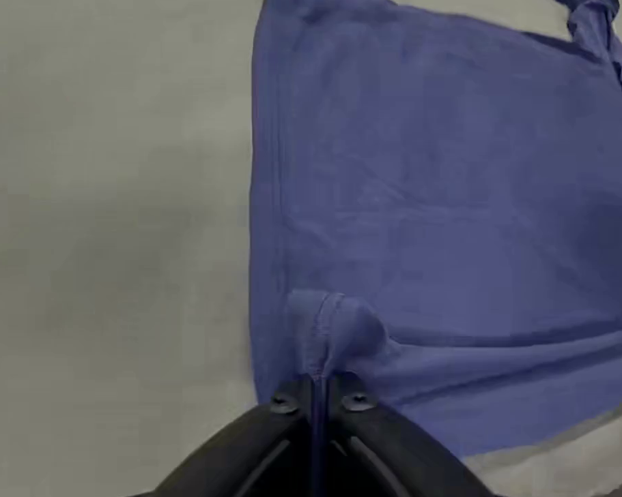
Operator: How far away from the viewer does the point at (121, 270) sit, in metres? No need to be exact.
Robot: roughly 0.18 m
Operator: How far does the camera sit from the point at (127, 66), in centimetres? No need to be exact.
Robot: roughly 23 cm
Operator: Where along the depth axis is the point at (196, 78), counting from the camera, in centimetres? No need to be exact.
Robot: roughly 24 cm
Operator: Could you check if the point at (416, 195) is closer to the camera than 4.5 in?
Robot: no
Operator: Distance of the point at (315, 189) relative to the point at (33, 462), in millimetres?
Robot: roughly 207 mm
